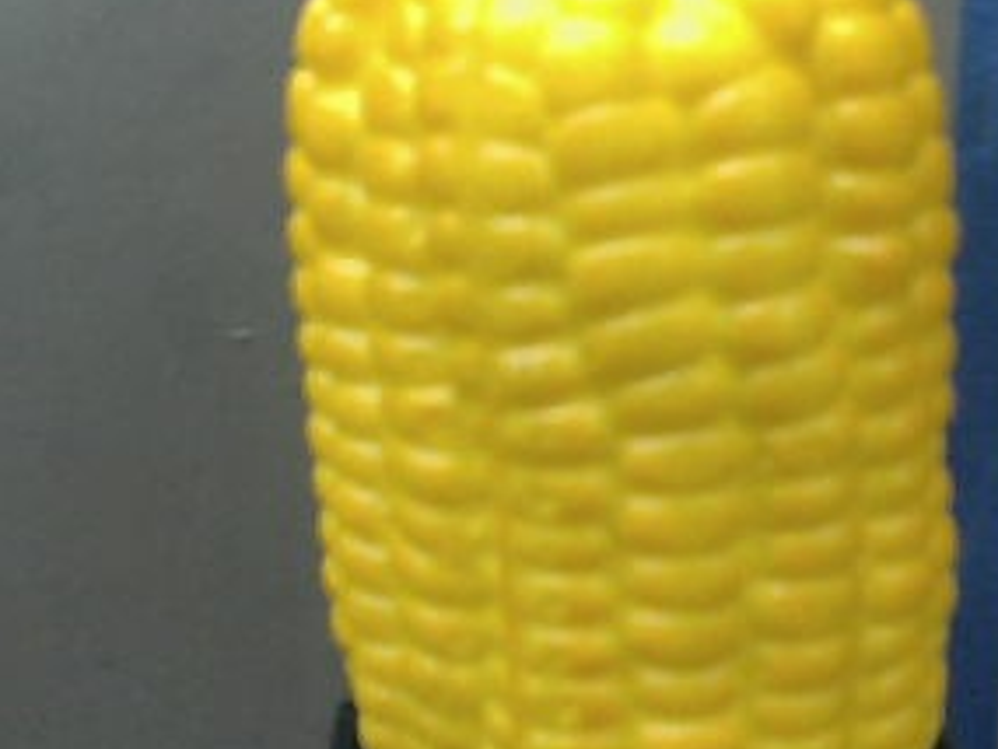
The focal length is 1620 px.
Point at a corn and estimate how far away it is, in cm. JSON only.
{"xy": [621, 166], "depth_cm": 10.6}
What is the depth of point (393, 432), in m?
0.119
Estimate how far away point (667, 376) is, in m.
0.110
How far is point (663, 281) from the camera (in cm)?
10.8
